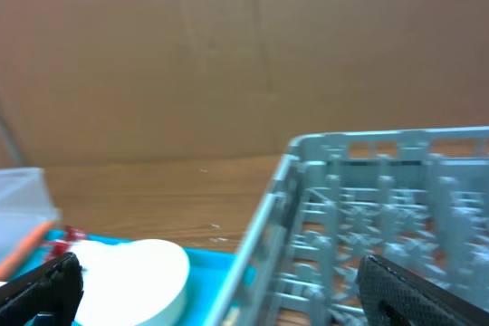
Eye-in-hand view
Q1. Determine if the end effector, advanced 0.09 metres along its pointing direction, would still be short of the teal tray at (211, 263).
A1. yes

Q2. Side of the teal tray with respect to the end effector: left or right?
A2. Left, no doubt.

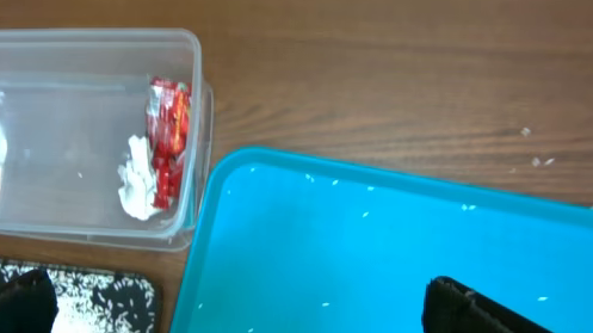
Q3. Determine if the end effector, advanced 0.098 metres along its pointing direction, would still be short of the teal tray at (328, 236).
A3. yes

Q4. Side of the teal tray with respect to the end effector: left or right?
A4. Right, no doubt.

